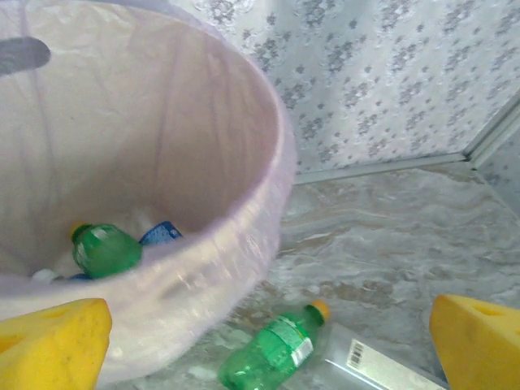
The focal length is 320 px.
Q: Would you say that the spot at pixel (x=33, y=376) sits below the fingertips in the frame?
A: yes
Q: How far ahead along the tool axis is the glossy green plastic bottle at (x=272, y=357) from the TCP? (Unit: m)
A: 0.167 meters
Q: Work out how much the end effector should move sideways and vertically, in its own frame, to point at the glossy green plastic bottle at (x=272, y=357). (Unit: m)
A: 0.006 meters right / 0.237 meters down
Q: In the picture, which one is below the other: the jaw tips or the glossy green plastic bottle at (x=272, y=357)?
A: the glossy green plastic bottle at (x=272, y=357)
